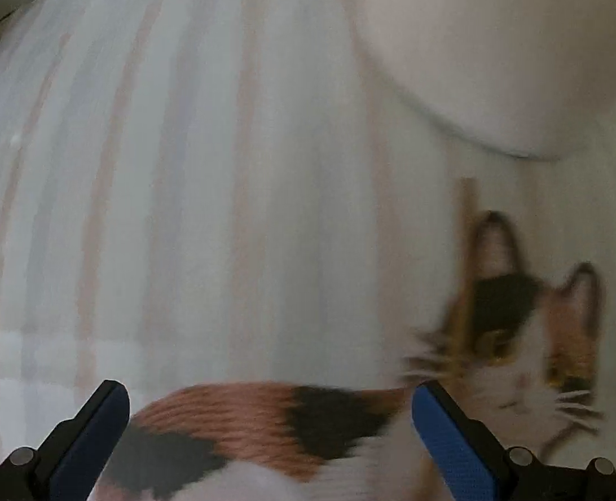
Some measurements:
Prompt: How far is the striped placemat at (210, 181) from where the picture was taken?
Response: 16.3 cm.

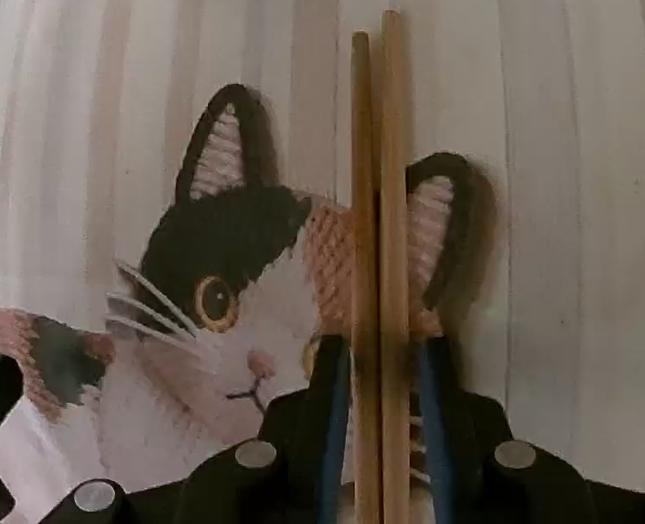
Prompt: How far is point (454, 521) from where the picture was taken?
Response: 6.8 cm.

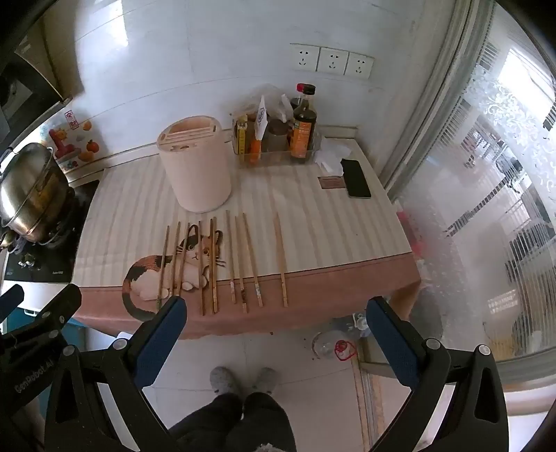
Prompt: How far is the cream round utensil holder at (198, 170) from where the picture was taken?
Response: 41.3 cm.

